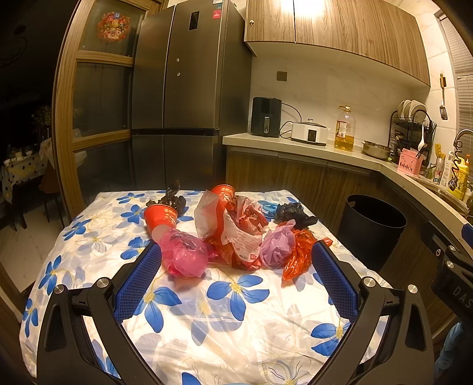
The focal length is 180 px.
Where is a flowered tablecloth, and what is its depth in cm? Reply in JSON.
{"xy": [225, 323], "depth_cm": 21.5}
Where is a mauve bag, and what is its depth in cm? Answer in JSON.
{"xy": [278, 246], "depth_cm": 31.7}
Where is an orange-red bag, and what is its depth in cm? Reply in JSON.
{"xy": [299, 252], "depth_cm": 32.3}
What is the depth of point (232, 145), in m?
1.084
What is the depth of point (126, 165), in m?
1.309
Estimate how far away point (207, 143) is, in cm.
100.3
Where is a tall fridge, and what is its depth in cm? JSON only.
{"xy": [183, 95], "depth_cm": 93.3}
